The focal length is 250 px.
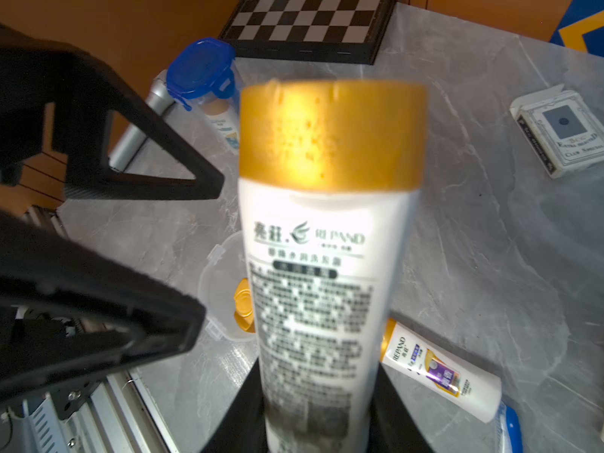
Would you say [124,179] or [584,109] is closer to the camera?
[124,179]

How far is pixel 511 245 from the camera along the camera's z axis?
0.274 metres

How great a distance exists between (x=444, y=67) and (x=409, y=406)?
434 millimetres

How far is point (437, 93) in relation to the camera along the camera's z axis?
36.4 cm

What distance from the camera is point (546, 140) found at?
28.0cm

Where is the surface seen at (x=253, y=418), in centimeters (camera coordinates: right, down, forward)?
(-1.2, 4.6, 6.8)

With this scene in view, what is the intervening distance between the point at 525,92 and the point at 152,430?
638mm

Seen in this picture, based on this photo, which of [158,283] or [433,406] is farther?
[433,406]

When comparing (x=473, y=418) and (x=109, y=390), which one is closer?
(x=473, y=418)

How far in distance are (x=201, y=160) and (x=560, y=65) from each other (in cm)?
48.1

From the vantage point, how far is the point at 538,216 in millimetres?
274

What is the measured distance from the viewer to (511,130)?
12.37 inches

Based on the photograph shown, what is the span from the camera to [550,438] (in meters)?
0.218

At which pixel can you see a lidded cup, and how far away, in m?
(202, 74), 0.299 m

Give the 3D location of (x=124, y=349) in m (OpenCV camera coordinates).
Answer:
(-0.043, 0.028, 0.065)

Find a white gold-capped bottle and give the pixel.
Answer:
[332,234]

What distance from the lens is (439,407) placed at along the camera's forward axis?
24.9 cm

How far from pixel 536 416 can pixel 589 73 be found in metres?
0.397

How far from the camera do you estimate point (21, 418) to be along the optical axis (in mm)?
386
